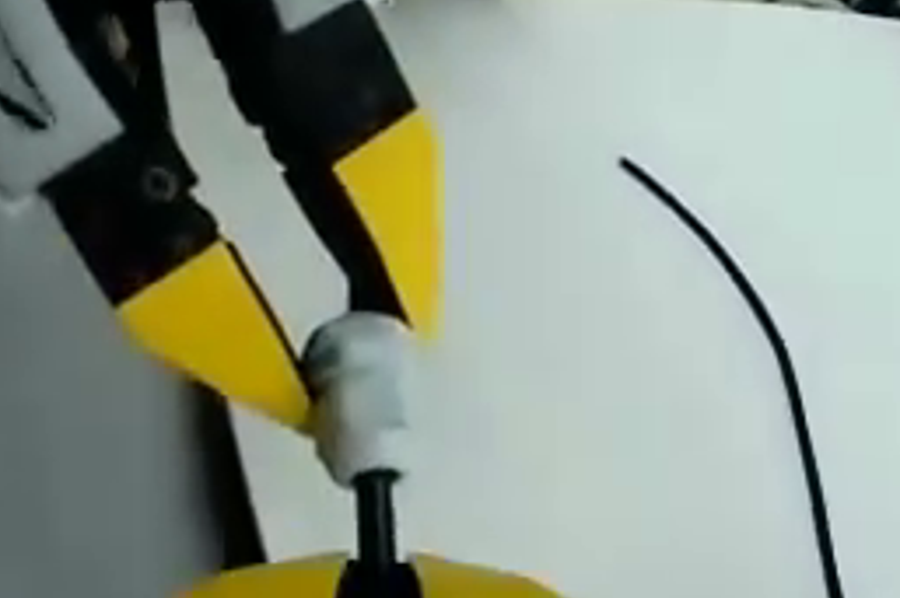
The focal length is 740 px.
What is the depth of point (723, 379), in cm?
39.0
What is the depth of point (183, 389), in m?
0.341
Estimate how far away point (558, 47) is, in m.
0.615
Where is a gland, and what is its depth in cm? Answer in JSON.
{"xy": [362, 386], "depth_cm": 12.1}
